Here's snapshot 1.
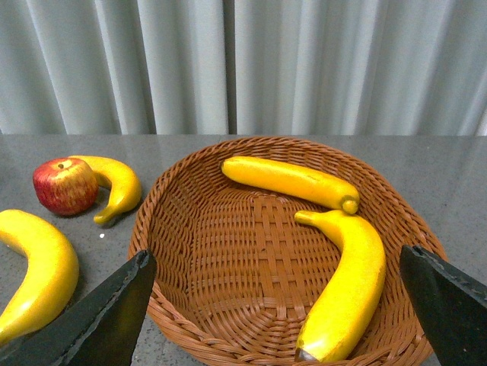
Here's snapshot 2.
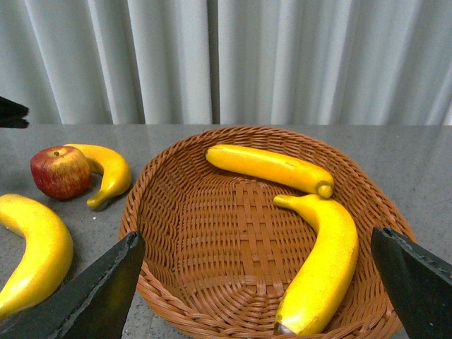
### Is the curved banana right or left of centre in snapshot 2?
left

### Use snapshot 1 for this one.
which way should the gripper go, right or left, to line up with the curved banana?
left

